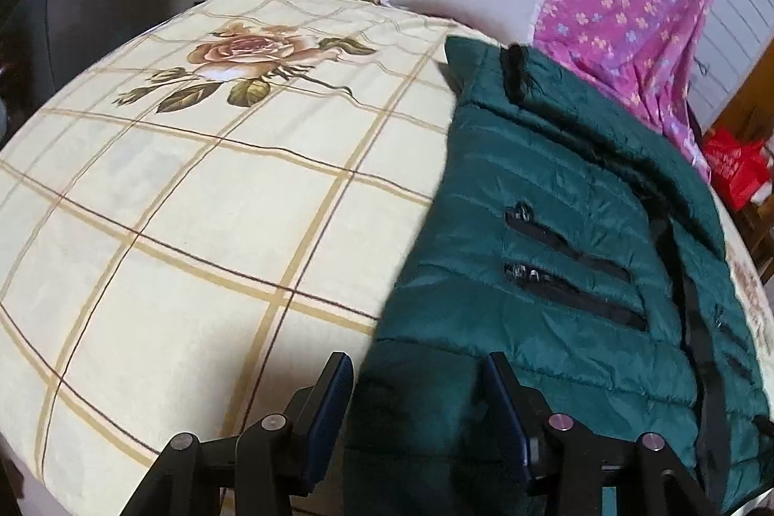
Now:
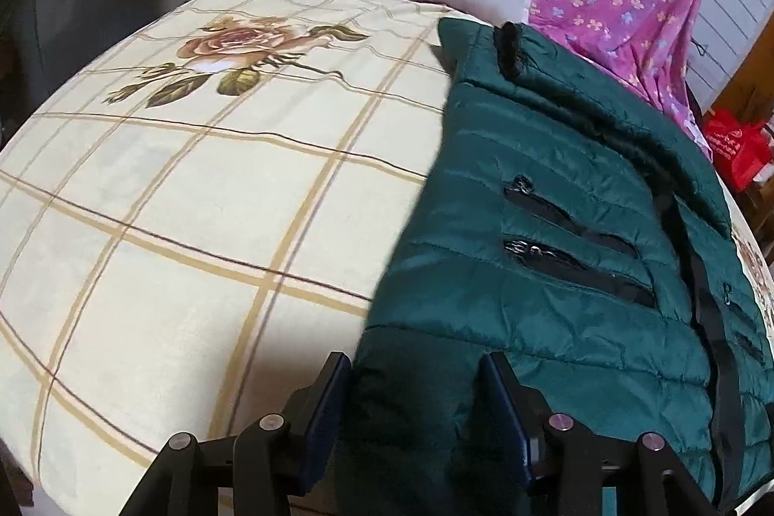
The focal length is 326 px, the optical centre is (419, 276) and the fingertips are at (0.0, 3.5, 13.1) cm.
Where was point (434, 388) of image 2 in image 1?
[437, 398]
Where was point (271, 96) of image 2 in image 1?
[281, 109]
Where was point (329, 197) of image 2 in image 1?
[337, 216]
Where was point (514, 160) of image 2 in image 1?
[516, 185]
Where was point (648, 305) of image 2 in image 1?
[639, 328]
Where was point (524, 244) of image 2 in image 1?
[523, 269]
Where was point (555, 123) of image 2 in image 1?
[557, 146]
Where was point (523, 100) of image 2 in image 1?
[527, 124]
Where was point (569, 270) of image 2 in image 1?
[565, 294]
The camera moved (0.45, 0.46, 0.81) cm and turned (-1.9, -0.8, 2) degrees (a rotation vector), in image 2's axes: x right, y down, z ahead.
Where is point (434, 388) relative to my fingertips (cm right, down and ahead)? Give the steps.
In image 1: (437, 398)
Lens distortion: small
With the camera's turn undone = (437, 398) rotated by (1.9, 0.8, -2) degrees = (445, 385)
Disparity in x = 445 - 434 = 11 px
Pixels from centre = 445 - 419 = 26 px
Depth = (focal length · move right - pixels from centre · move ahead) / disparity = (326 · 0.45 - 26 · 0.81) / 11 = (146.7 - 21.06) / 11 = 125.64 / 11 = 11.4 cm
Right of the camera ≈ 0.6 cm
Down from the camera ≈ 4.1 cm
Offset = (right, down, depth) - fingertips = (0.6, 4.1, 11.4) - (0.0, 3.5, 13.1) = (0.6, 0.6, -1.7) cm
Between the fingers? yes
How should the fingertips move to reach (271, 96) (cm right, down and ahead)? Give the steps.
In image 1: (281, 109)
Lens distortion: too large to triangulate
Estimated depth ≈ 21.4 cm
Right of the camera ≈ -11.9 cm
Down from the camera ≈ -14.5 cm
Offset = (right, down, depth) - fingertips = (-11.9, -14.5, 21.4) - (0.0, 3.5, 13.1) = (-11.9, -18.0, 8.3) cm
Between the fingers? no
